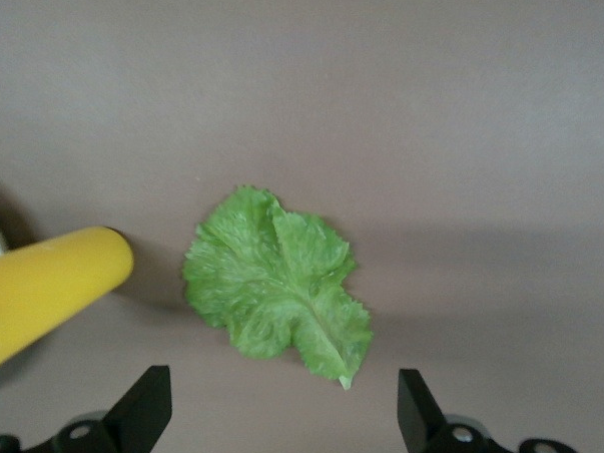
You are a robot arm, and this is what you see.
Hit the yellow bottle at x=46, y=280 sideways toward the farthest side edge of the frame. Which way is that, right or left?
A. right
B. left
Answer: A. right
If the yellow bottle at x=46, y=280 is towed to the left on screen, is it being pulled toward the leaf?
A. yes
B. no
Answer: B. no
Does the leaf fall short of being as far from the camera as the yellow bottle at x=46, y=280?
A. no
B. yes
Answer: A. no
When painting this scene from back to front, would the leaf be painted before the yellow bottle at x=46, y=280?
A. no
B. yes
Answer: B. yes
